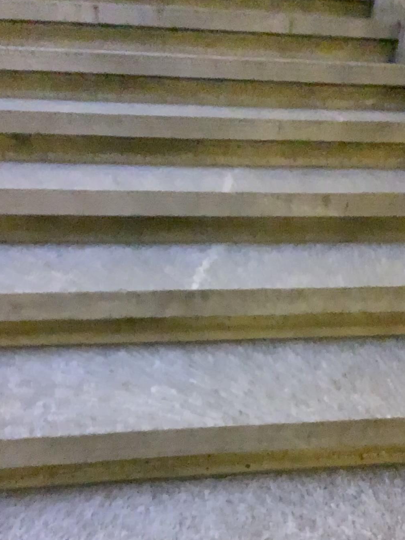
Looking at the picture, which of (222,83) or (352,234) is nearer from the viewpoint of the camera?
(352,234)

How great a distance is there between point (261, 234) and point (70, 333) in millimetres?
601

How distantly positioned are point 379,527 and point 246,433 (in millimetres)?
300

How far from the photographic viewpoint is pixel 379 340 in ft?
5.19

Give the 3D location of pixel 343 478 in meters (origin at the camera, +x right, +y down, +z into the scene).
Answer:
(0.29, 0.43, 1.30)

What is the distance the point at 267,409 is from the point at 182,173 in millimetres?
844

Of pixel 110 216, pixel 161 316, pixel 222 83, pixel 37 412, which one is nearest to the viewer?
pixel 37 412

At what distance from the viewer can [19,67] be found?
7.23ft

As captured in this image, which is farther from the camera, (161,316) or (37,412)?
(161,316)

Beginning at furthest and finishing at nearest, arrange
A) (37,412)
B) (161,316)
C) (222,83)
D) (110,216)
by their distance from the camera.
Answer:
(222,83) > (110,216) > (161,316) > (37,412)

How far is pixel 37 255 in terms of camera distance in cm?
160

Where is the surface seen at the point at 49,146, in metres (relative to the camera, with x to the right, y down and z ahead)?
(-0.47, -0.38, 2.05)

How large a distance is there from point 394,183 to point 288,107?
1.99 ft

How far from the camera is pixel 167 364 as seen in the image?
144cm

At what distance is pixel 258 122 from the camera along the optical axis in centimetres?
203

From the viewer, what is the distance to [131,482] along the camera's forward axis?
1275 mm

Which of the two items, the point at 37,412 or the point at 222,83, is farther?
the point at 222,83

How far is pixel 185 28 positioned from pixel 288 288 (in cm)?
150

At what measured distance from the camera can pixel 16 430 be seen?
119 cm

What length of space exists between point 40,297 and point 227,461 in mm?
537

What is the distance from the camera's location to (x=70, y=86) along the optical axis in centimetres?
230

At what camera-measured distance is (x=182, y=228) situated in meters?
1.81

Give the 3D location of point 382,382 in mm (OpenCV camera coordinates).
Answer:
(391, 245, 1385)
